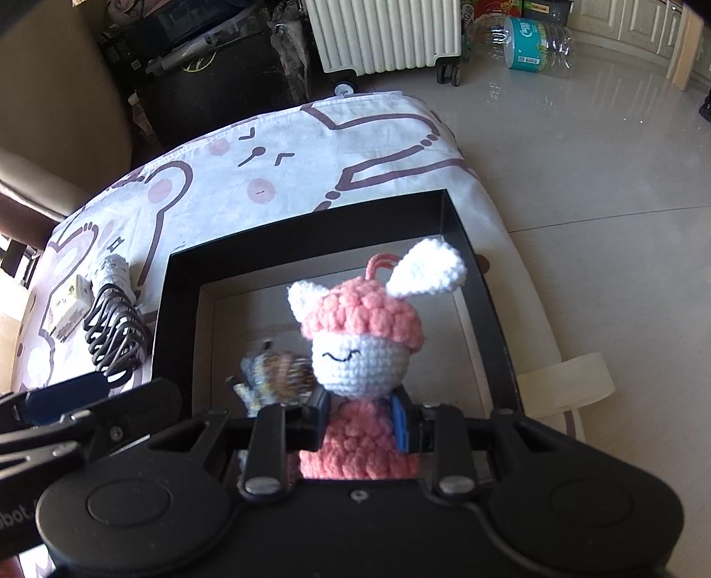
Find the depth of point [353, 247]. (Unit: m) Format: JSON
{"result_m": 0.235}

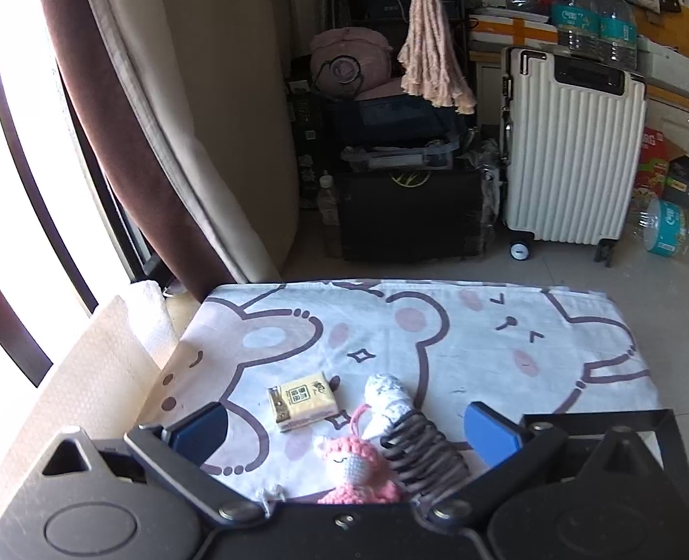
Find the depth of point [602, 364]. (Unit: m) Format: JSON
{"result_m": 0.403}

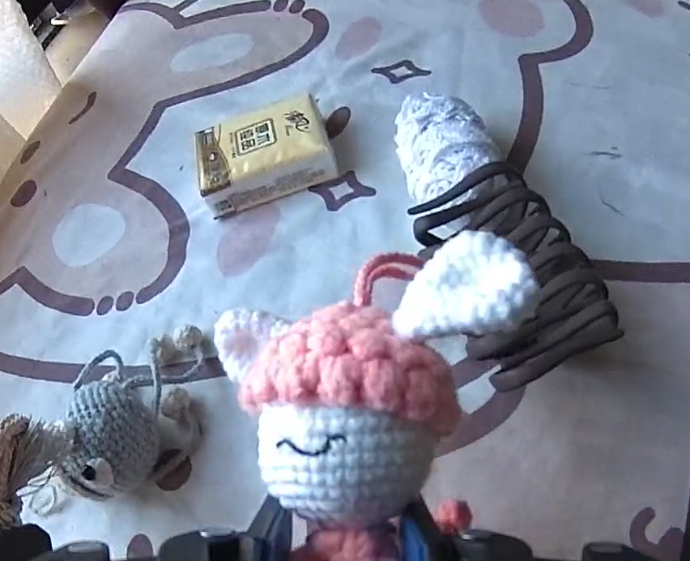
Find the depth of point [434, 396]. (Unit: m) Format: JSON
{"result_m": 0.123}

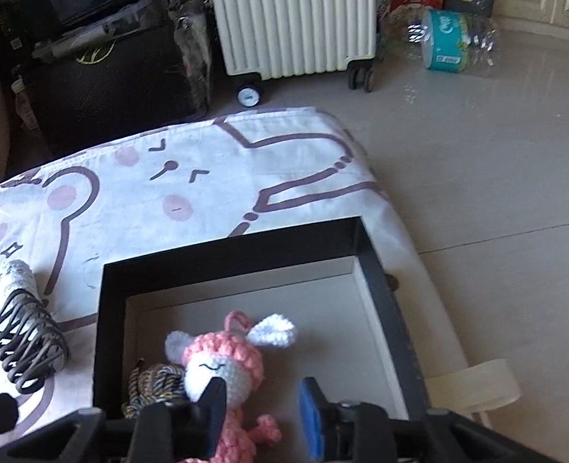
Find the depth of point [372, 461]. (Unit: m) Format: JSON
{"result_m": 0.063}

